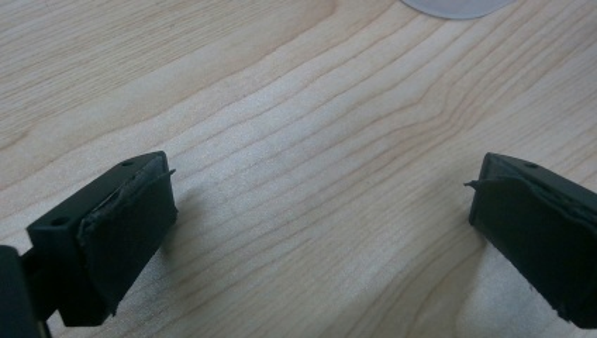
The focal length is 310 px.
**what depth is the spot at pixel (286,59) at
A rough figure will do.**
Around 12 centimetres.

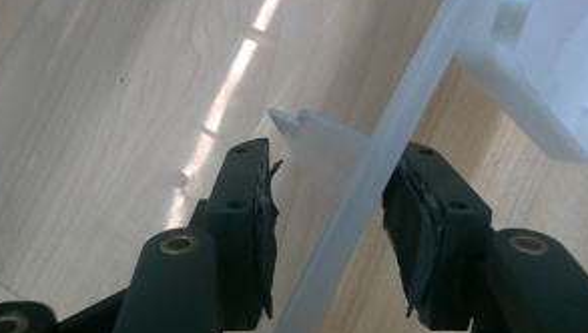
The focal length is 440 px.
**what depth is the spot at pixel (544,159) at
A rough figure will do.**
Around 15 centimetres.

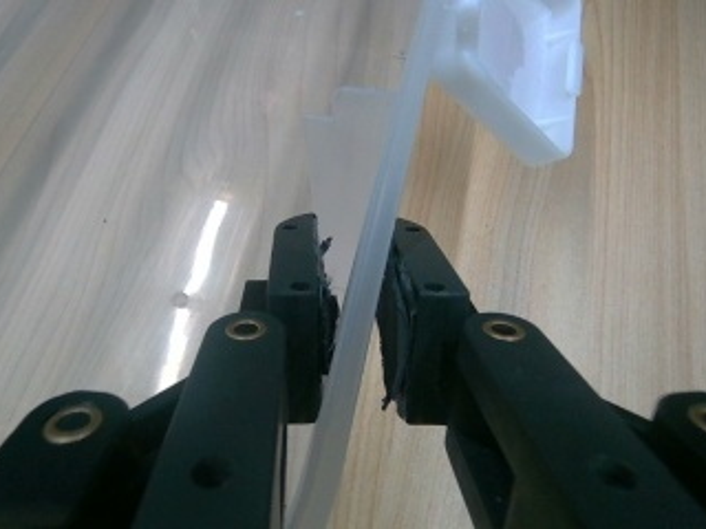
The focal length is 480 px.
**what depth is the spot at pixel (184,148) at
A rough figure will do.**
Around 21 centimetres.

